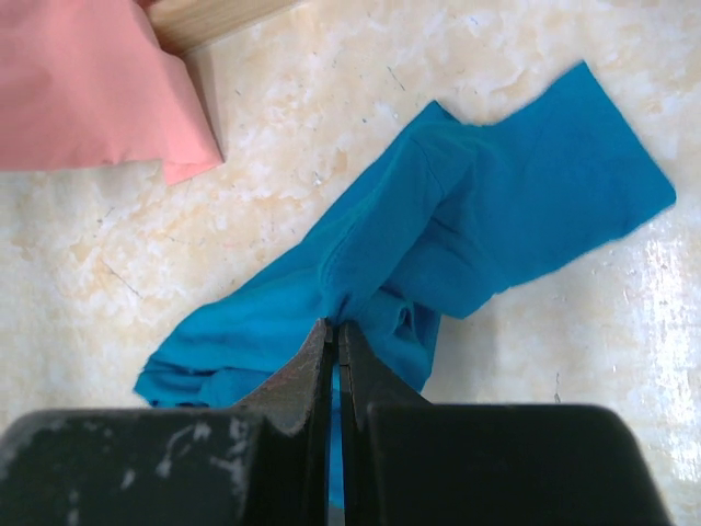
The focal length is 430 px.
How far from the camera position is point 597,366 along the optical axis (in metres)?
0.28

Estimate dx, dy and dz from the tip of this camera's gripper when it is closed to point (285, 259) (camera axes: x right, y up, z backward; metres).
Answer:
(-0.050, 0.026, -0.207)

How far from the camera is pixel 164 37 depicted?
38.1 centimetres

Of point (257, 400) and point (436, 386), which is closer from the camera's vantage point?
point (257, 400)

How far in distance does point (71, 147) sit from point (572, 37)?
443 millimetres

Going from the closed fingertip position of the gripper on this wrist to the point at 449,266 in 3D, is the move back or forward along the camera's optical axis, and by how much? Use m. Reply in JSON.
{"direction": "forward", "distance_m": 0.131}

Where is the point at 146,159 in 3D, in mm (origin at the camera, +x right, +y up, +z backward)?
(-208, 109, -435)

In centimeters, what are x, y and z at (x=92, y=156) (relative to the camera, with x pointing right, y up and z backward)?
(-26.1, 11.2, -43.0)

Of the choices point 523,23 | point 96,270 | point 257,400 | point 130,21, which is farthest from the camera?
point 96,270

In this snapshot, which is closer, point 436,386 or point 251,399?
point 251,399

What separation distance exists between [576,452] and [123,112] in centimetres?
47.5

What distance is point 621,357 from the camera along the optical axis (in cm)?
27.7

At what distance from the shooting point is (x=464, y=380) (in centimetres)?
32.1

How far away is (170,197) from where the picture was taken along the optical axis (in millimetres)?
436

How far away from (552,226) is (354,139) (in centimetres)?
16.5

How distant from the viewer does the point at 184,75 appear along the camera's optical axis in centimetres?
37.6

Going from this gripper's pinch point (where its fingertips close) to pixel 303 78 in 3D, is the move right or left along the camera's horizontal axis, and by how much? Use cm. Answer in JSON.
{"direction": "left", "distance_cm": 3.6}

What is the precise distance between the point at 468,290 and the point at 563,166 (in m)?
0.10

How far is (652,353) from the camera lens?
0.27m

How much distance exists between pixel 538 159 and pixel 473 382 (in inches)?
6.47

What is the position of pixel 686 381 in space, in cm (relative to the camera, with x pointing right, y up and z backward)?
(20.8, -7.1, -26.3)

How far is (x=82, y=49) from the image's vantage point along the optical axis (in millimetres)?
388

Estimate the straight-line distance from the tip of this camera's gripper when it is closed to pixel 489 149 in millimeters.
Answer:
185

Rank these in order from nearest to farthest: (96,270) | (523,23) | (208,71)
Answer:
(523,23) < (208,71) < (96,270)

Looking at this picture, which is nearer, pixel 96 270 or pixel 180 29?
pixel 180 29

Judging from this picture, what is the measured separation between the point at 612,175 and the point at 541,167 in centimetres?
4.2

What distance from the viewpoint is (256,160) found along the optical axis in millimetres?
389
